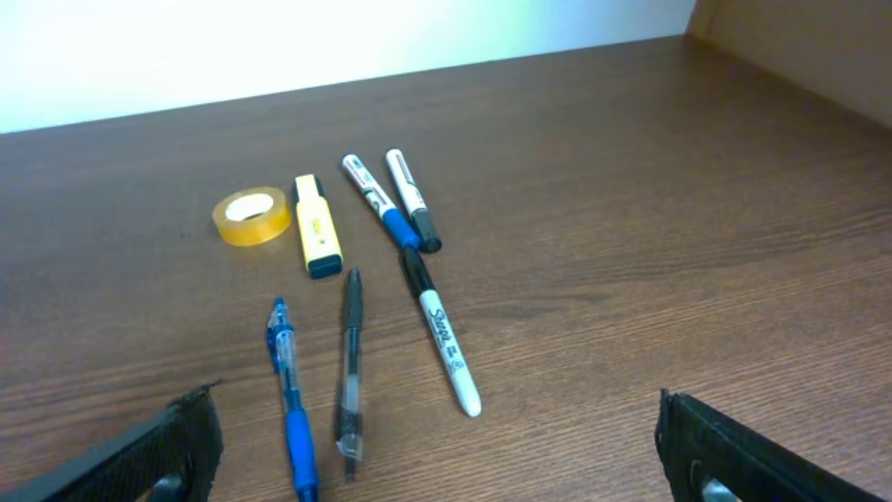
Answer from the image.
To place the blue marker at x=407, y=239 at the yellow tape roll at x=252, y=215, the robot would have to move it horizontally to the left in the image.
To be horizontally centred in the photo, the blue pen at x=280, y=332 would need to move right.
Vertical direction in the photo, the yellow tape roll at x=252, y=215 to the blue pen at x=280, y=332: down.
